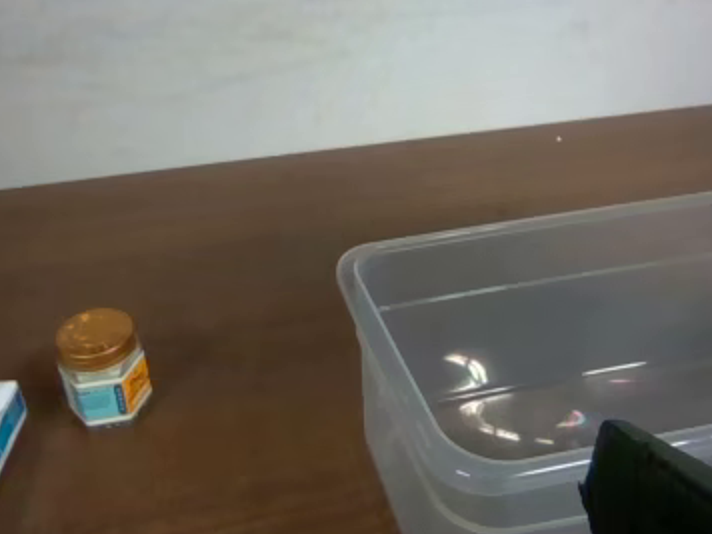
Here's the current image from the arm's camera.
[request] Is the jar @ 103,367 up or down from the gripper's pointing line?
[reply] down
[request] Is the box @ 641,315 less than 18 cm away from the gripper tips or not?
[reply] no
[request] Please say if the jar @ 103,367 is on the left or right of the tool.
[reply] left
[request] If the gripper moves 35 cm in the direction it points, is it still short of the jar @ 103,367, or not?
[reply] no
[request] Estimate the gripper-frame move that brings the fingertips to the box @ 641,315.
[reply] 18.4 cm to the right, then 11.2 cm down, then 20.6 cm forward
